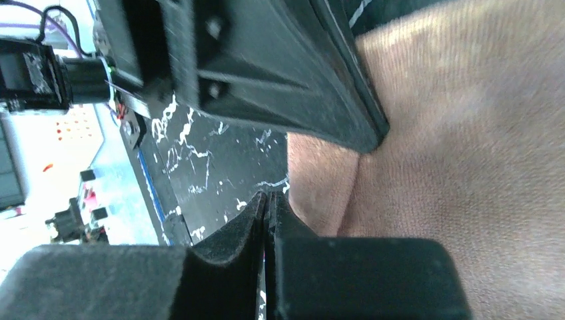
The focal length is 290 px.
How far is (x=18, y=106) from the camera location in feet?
1.061

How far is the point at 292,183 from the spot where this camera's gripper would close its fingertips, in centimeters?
1.9

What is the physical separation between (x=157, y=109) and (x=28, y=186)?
7.465 ft

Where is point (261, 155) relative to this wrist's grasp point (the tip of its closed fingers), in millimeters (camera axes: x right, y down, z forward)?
(-7, -22, 60)

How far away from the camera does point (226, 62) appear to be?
108mm

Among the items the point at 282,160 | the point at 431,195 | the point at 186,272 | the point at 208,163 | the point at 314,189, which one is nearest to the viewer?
the point at 186,272

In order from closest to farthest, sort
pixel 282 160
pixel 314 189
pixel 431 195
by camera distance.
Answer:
1. pixel 431 195
2. pixel 314 189
3. pixel 282 160

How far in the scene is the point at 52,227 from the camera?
35.53 inches

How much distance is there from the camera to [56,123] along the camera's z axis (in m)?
0.528

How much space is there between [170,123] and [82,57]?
8.62 inches

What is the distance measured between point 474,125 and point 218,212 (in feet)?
0.751

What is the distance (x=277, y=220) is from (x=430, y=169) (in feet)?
0.204

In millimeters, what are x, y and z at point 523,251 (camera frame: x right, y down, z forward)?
(78, 29, 93)

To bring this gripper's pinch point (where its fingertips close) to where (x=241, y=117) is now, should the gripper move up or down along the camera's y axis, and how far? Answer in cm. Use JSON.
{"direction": "up", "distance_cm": 3.7}

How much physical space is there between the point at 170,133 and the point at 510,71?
30.4cm

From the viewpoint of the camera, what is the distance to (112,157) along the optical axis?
553 mm

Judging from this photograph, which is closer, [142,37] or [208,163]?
[142,37]

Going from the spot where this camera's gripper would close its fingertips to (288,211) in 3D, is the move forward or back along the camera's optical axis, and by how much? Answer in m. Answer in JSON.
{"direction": "back", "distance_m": 0.038}

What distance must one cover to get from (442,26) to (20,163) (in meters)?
2.350

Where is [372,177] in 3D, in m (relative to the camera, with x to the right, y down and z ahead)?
(0.041, 0.006, 0.133)

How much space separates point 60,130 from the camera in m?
0.530

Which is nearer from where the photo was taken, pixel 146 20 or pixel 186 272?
pixel 186 272

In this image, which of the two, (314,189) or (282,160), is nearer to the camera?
(314,189)

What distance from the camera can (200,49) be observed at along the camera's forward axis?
3.84 inches

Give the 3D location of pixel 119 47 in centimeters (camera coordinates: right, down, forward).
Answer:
(-5.4, -3.9, 9.6)

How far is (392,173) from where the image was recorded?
123 mm

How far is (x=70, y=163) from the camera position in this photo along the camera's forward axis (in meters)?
0.638
